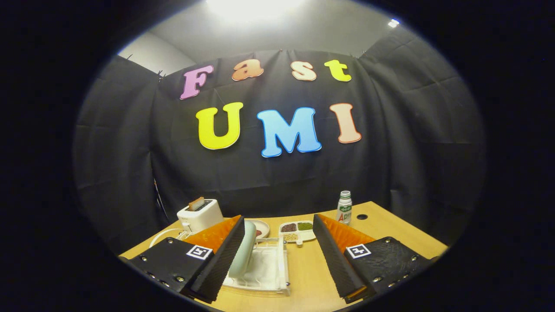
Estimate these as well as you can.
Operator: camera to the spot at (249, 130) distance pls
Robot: Around 814 mm.
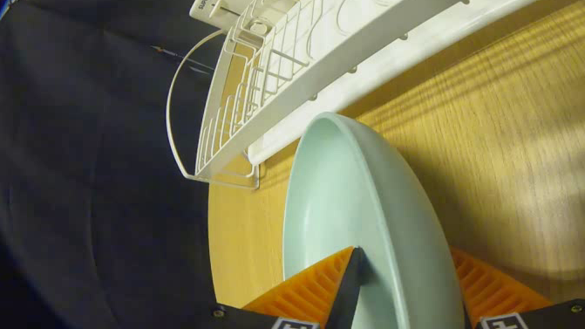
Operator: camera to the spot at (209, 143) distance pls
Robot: Around 318 mm.
